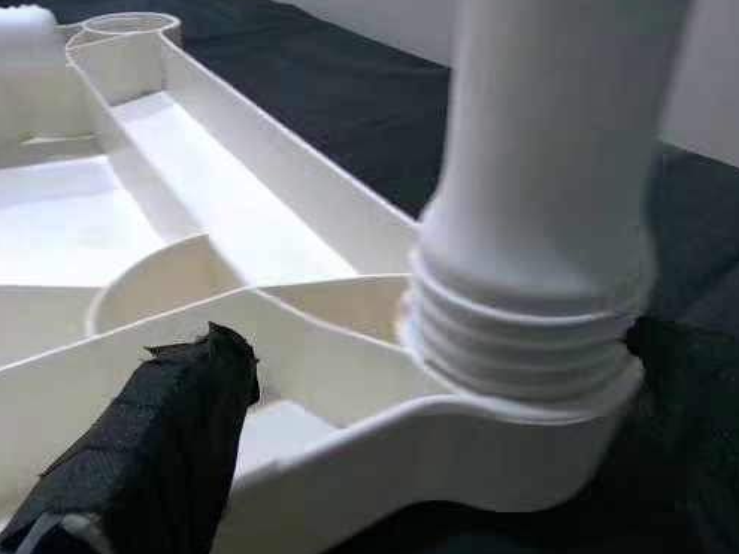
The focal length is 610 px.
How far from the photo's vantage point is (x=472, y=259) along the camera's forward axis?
11.5 centimetres

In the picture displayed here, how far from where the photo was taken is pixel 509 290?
0.364 ft

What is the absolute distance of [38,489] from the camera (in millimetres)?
66

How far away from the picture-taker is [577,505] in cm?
14.5

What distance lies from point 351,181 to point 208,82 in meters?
0.15

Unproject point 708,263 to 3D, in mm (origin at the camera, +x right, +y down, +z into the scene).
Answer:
(143, -6, 247)

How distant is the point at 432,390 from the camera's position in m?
0.13

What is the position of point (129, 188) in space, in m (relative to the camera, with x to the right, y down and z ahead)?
(-0.112, -0.041, 0.290)

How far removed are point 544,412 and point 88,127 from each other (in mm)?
329

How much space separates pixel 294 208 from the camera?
272 mm

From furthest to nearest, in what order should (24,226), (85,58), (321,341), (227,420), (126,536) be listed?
1. (85,58)
2. (24,226)
3. (321,341)
4. (227,420)
5. (126,536)

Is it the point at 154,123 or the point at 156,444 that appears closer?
the point at 156,444

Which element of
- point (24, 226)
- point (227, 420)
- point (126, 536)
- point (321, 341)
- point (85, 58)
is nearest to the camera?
point (126, 536)

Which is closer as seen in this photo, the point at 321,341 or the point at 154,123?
the point at 321,341

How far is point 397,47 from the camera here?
587mm

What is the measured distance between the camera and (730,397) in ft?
0.25

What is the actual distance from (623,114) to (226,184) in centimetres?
23.3

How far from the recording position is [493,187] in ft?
0.36

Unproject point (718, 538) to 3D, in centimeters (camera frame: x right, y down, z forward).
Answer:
(4.5, 3.4, 7.4)

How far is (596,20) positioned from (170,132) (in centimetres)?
30.4

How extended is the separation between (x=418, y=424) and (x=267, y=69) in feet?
1.39

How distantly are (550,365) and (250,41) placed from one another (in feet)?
1.72

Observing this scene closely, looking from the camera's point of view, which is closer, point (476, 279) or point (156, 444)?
point (156, 444)
